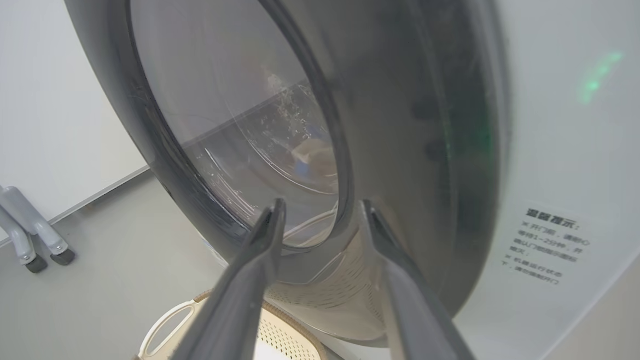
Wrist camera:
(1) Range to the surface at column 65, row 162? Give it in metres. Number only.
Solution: 0.749
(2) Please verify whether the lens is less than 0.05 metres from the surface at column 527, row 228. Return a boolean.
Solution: False
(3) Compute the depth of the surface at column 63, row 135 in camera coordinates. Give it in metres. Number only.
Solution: 0.727
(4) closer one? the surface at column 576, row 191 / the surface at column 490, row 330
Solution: surface at column 576, row 191
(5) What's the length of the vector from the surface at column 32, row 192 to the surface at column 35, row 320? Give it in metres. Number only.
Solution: 0.368
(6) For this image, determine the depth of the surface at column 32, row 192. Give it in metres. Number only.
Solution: 0.714
